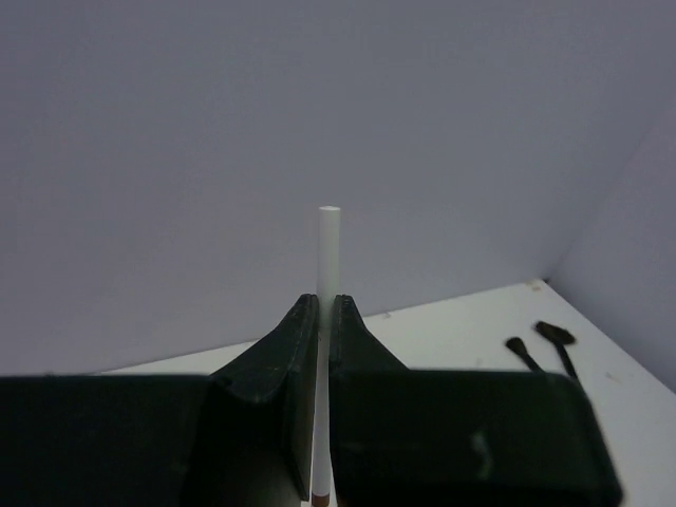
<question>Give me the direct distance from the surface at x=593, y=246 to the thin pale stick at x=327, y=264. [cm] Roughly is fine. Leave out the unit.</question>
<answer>93</answer>
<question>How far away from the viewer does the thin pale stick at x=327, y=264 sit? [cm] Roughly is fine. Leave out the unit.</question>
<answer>15</answer>
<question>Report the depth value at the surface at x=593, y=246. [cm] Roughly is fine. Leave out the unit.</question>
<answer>90</answer>
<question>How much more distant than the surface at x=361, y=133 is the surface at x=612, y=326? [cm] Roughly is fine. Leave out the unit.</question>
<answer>39</answer>
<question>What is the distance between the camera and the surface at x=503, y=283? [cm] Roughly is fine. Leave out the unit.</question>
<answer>89</answer>
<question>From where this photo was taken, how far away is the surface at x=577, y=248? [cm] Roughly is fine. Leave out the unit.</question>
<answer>93</answer>
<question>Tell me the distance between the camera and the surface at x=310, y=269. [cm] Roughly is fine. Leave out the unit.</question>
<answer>59</answer>
